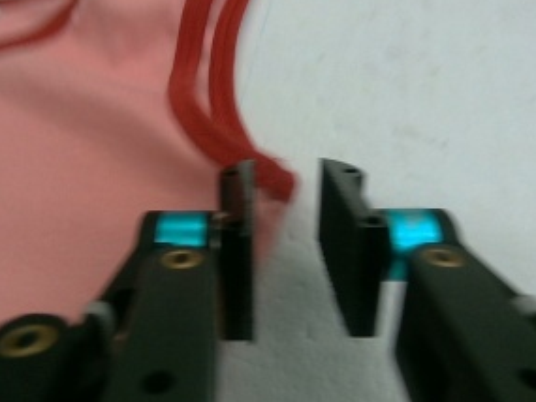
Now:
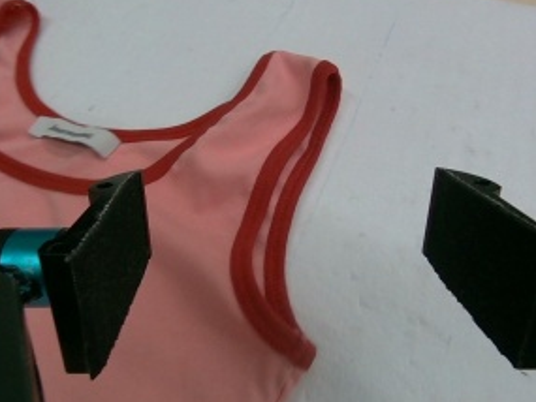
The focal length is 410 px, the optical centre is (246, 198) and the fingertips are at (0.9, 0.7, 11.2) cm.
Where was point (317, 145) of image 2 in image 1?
out of view
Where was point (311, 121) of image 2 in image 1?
out of view
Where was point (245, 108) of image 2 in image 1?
out of view
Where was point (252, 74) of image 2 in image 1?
out of view
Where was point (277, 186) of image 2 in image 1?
[209, 21]
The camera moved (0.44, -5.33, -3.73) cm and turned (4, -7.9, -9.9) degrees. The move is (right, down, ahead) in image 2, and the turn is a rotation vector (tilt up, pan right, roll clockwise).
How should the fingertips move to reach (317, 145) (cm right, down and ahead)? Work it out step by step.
Same point in image 1: out of view, so can't triangulate
Estimated depth ≈ 21.6 cm
Right of the camera = (x − centre x) × depth ÷ focal length = (317 − 246) × 21.6 ÷ 410 = 3.7 cm
Down from the camera = (y − centre y) × depth ÷ focal length = (145 − 198) × 21.6 ÷ 410 = -2.8 cm
Offset = (right, down, depth) − fingertips = (3.7, -2.8, 21.6) − (0.9, 0.7, 11.2) = (2.8, -3.5, 10.4) cm
Between the fingers? no
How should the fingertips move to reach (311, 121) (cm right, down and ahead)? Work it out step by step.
Same point in image 1: out of view, so can't triangulate
Estimated depth ≈ 21.8 cm
Right of the camera = (x − centre x) × depth ÷ focal length = (311 − 246) × 21.8 ÷ 410 = 3.5 cm
Down from the camera = (y − centre y) × depth ÷ focal length = (121 − 198) × 21.8 ÷ 410 = -4.1 cm
Offset = (right, down, depth) − fingertips = (3.5, -4.1, 21.8) − (0.9, 0.7, 11.2) = (2.6, -4.8, 10.6) cm
Between the fingers? no
